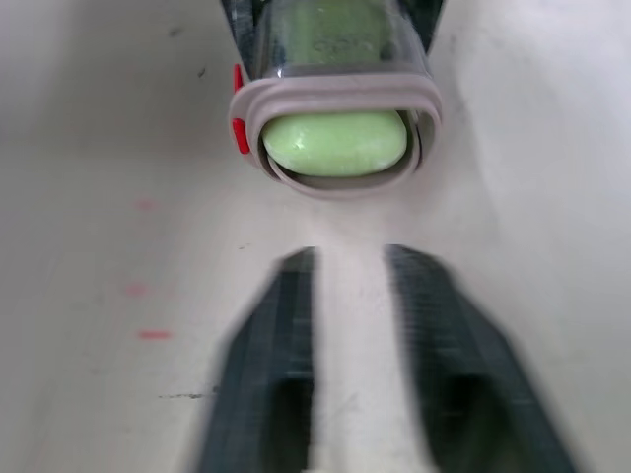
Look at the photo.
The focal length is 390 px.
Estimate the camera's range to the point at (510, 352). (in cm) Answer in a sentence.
I'd say 6.6 centimetres.
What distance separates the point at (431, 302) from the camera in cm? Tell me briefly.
Close to 7.3 centimetres.
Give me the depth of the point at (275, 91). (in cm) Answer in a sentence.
Its depth is about 11.3 centimetres.
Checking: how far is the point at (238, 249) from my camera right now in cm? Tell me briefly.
Approximately 15.4 centimetres.
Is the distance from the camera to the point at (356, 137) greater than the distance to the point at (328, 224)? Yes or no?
No
